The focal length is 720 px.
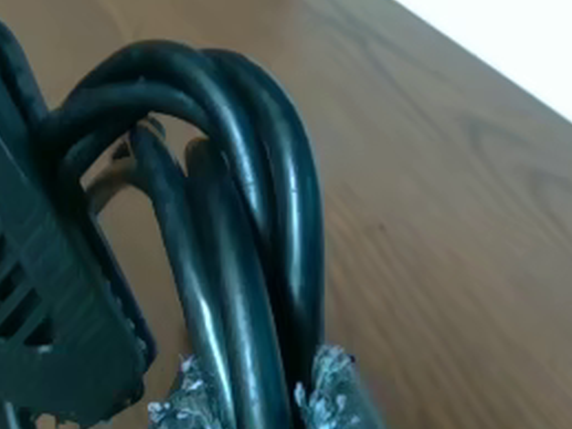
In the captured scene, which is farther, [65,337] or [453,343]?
[453,343]

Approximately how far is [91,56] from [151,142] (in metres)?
0.63

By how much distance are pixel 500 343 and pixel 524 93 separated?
34.7 centimetres

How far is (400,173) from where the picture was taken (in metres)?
0.61

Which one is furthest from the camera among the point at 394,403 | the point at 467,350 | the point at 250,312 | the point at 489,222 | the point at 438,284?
the point at 489,222

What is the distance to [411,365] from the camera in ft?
1.49

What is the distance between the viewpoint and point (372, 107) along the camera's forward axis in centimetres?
68.7

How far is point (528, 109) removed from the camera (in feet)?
2.33

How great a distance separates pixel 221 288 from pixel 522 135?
24.80 inches

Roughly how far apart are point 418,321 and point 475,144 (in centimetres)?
23.2

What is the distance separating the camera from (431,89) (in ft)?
2.38

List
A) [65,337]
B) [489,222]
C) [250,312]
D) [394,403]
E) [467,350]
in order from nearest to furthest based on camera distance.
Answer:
[250,312]
[65,337]
[394,403]
[467,350]
[489,222]

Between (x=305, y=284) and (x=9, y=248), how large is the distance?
0.05 meters

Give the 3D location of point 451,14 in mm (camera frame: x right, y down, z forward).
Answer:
(186, -226, 807)

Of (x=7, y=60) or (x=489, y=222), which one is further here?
(x=489, y=222)

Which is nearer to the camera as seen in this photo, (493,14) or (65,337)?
(65,337)

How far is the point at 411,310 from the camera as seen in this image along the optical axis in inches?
19.22

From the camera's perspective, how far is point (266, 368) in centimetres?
8.8

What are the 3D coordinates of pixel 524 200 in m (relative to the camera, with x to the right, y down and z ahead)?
(0.194, -0.012, 0.595)

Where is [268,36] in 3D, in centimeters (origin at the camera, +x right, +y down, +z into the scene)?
(-2.0, -19.5, 77.7)

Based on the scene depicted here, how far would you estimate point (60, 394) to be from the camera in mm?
117

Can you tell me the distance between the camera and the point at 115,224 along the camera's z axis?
1.704ft

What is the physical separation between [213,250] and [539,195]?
55.4 centimetres
